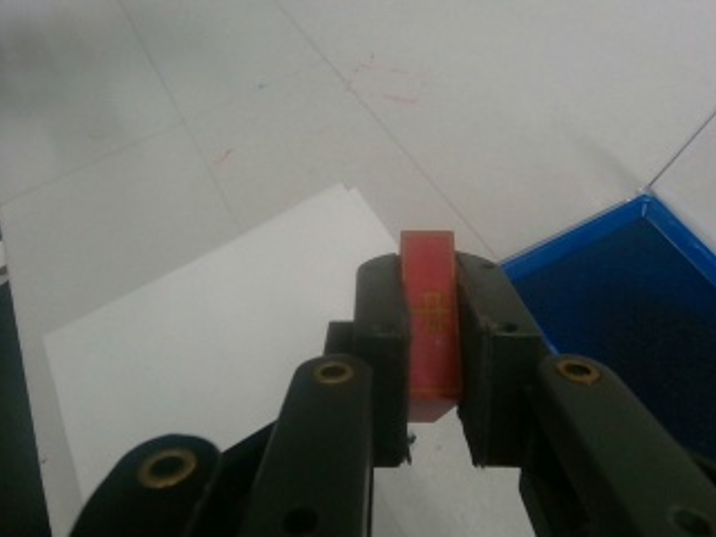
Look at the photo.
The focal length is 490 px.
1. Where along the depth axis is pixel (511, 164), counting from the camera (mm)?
236mm
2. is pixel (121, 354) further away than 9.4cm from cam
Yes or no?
yes
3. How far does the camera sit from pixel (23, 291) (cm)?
23.5cm
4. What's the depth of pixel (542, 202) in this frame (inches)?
8.8in
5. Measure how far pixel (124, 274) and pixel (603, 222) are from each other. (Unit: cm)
21.5cm
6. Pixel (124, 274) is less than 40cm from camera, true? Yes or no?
yes
